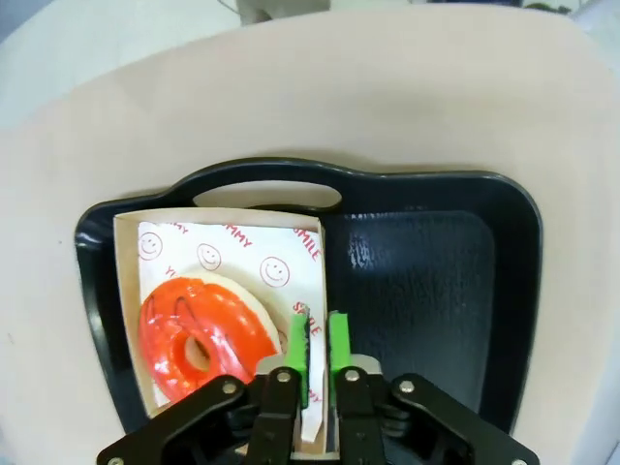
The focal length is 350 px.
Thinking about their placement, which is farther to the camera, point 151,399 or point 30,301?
point 30,301

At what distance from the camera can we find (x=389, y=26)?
0.17 meters

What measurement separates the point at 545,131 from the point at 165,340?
0.786 feet

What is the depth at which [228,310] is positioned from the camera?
158 millimetres

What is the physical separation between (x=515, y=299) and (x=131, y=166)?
10.08 inches

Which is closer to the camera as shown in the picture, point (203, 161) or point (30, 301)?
point (203, 161)

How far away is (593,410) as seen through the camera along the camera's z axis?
0.18 m

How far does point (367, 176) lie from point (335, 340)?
3.10 inches

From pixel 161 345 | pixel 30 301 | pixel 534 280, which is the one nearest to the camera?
pixel 534 280

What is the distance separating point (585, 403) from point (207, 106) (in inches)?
13.03

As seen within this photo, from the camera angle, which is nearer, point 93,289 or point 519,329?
point 519,329

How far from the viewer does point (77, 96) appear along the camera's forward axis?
0.22 meters

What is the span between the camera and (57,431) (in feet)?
1.05

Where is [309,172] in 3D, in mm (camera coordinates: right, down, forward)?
(-1, -32, 162)

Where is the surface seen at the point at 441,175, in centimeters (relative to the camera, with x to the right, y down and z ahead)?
(6.1, -3.0, 15.5)

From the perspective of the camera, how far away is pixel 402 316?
19.4cm

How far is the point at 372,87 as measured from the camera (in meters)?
0.18

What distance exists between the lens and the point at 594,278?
16.6 cm

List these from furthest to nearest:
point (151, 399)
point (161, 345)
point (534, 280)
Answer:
point (151, 399) > point (161, 345) > point (534, 280)

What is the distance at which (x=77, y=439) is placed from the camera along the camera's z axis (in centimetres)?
30.9

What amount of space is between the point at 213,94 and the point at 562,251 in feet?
0.76

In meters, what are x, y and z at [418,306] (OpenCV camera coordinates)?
(0.061, 0.037, 0.191)
